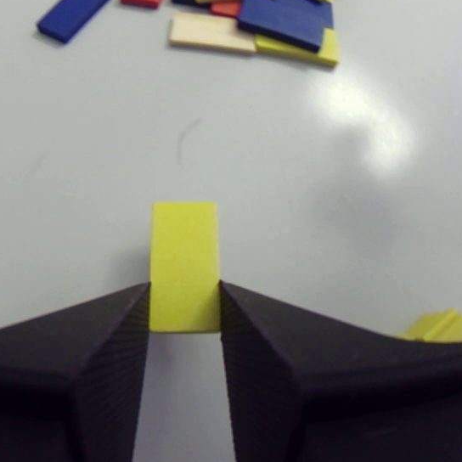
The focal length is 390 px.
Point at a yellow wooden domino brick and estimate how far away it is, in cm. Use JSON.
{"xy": [183, 220], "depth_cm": 14.9}
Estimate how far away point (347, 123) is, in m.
0.163
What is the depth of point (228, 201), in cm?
15.1
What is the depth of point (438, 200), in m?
0.153
